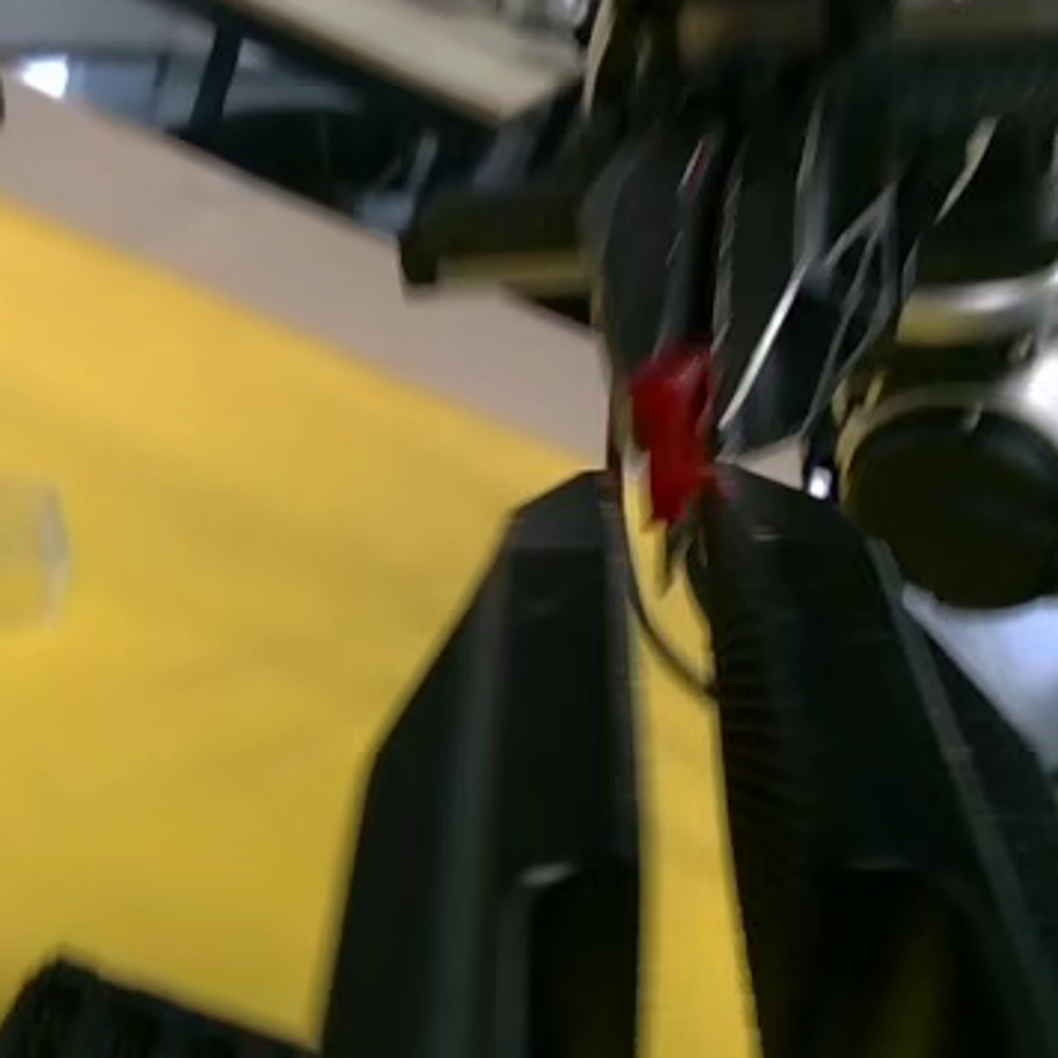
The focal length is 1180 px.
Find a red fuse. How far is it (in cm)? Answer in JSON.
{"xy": [673, 390], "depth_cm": 9.8}
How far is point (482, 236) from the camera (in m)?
0.184
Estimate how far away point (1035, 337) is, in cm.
30.2
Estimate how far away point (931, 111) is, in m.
0.152
